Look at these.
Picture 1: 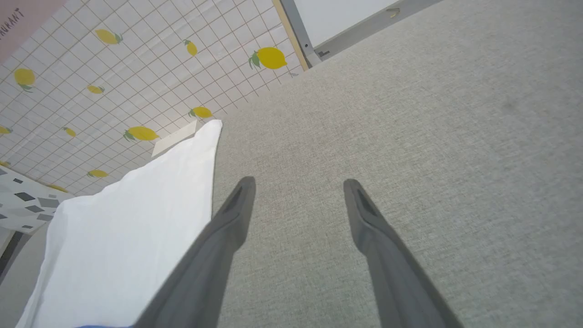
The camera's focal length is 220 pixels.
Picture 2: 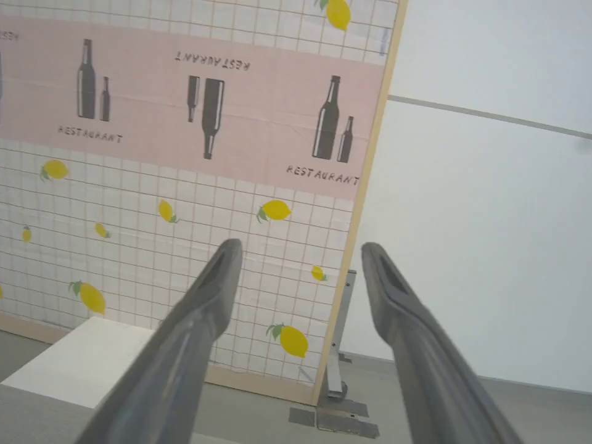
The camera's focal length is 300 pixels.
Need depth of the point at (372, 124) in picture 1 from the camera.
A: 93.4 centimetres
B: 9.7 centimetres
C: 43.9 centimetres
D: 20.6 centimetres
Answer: D
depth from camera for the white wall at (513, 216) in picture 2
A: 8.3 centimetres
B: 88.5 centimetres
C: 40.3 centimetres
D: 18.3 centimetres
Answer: B
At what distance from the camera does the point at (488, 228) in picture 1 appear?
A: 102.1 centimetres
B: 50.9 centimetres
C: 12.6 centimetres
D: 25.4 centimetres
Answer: C
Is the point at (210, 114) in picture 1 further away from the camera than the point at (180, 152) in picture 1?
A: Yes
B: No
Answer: A
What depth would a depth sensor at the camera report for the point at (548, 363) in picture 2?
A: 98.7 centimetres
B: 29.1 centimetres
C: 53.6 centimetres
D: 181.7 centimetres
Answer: A
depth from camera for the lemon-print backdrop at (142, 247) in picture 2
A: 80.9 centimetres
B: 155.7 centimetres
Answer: A
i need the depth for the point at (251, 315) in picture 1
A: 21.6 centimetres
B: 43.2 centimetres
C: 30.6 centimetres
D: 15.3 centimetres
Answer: D
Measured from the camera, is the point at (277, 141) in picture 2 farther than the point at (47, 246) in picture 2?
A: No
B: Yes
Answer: A
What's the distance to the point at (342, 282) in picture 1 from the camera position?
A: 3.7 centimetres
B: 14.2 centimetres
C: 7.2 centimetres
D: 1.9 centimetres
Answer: B
